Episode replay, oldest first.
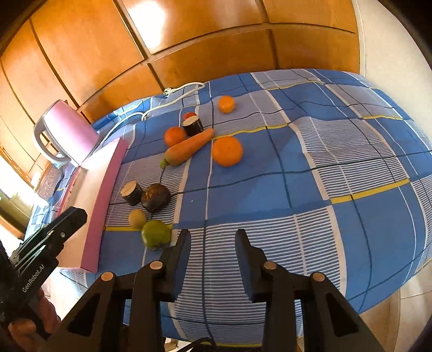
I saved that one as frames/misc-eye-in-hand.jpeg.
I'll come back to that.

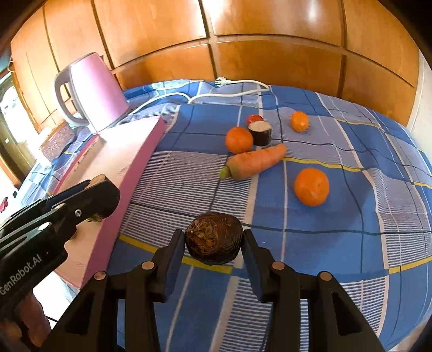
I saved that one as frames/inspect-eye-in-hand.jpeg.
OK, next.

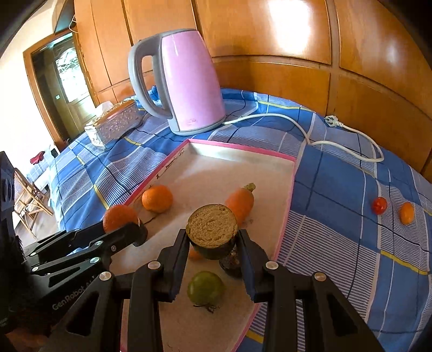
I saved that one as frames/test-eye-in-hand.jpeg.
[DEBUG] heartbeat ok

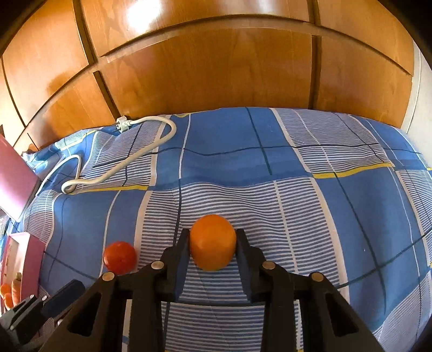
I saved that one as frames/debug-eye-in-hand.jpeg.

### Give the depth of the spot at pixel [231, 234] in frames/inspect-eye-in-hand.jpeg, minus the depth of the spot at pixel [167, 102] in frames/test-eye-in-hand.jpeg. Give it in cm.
-19.1

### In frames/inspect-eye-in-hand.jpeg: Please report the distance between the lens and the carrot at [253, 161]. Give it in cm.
18.0

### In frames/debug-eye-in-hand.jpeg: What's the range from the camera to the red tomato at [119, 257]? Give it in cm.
10.6

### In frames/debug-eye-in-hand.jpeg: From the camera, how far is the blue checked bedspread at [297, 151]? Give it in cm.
16.8

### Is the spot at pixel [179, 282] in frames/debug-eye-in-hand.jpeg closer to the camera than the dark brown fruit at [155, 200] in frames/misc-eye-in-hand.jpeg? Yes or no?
Yes

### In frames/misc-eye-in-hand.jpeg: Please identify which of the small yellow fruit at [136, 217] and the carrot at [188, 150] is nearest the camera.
small yellow fruit

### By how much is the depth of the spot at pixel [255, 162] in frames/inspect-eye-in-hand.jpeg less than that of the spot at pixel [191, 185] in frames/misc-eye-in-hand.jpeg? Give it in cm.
3.4

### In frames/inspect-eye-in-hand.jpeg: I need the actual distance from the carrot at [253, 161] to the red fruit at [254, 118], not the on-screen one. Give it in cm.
10.6

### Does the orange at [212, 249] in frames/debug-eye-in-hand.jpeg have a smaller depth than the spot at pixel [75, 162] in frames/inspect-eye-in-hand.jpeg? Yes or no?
Yes

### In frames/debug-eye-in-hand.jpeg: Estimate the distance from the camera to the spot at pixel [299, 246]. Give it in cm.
10.8

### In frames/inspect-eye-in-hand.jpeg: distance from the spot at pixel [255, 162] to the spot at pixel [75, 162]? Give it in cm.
33.7

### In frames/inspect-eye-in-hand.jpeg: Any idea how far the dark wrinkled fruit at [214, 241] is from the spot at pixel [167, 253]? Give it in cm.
3.2

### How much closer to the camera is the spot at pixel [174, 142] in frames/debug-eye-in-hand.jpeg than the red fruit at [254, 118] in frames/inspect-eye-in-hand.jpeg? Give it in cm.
5.2

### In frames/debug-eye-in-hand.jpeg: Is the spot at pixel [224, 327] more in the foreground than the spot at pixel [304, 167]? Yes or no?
Yes

